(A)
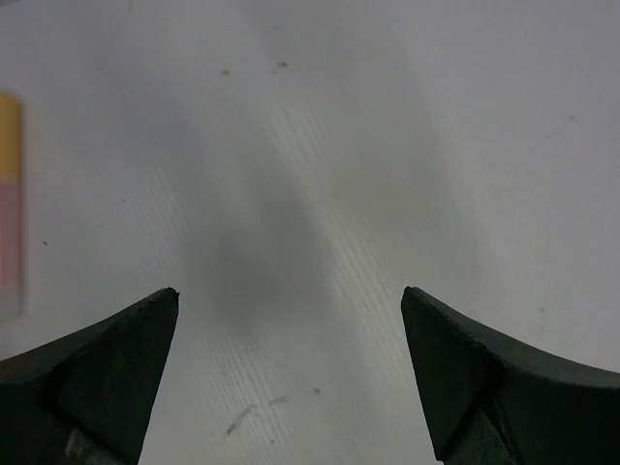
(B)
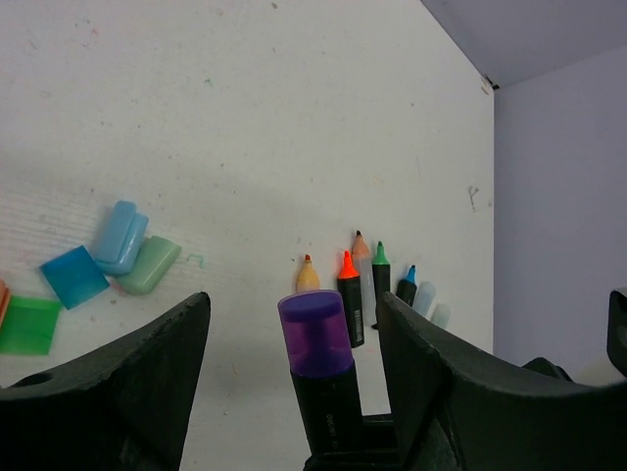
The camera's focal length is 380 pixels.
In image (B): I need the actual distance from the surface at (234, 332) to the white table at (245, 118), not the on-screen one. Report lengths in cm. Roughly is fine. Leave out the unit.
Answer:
18
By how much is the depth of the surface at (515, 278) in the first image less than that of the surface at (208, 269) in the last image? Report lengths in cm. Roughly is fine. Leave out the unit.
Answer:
5
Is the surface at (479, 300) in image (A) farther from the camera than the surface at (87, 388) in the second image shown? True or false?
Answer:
True.
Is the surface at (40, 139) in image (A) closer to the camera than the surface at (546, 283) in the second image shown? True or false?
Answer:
True.
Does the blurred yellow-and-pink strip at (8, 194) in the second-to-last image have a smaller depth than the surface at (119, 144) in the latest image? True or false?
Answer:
True.
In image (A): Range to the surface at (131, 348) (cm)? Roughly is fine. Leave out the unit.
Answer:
11
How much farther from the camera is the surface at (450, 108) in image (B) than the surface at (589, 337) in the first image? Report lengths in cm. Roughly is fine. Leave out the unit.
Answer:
36
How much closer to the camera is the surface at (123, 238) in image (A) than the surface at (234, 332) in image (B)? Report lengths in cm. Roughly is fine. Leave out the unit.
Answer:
10
